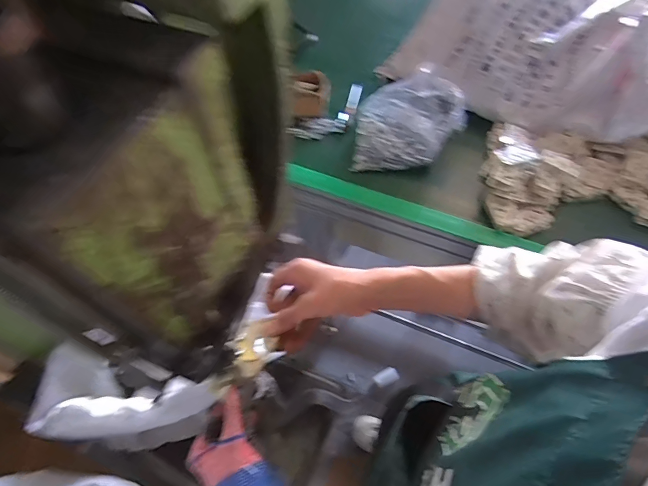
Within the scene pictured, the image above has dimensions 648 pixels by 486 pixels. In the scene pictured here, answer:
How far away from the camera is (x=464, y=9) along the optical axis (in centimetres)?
95.6

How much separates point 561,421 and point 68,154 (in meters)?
0.274

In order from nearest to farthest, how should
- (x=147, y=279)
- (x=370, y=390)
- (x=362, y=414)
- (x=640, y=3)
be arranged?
(x=147, y=279)
(x=640, y=3)
(x=362, y=414)
(x=370, y=390)

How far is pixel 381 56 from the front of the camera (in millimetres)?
1254

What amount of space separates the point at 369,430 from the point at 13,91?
1.287m

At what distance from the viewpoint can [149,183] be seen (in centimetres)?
16.8

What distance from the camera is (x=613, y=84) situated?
78.9 centimetres

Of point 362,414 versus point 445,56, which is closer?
point 445,56

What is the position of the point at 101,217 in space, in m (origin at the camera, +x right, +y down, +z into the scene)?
(-0.081, -0.009, 0.151)

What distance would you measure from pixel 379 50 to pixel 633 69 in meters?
0.697

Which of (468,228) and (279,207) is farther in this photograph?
(468,228)

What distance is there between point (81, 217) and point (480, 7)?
103.7 centimetres

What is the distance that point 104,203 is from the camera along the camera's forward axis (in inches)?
5.90

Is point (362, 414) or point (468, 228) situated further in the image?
point (362, 414)

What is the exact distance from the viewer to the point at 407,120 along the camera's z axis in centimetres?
85.7

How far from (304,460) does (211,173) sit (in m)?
1.234

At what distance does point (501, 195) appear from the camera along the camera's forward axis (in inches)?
29.16

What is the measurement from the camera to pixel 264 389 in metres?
0.470

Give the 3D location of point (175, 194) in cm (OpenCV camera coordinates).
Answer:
(-6.6, -2.1, 18.4)

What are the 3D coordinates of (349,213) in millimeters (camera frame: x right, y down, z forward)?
(56, -61, 839)

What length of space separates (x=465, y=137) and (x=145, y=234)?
83.5cm

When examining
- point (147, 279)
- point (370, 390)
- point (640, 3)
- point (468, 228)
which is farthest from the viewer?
point (370, 390)

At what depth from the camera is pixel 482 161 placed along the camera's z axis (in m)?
0.827
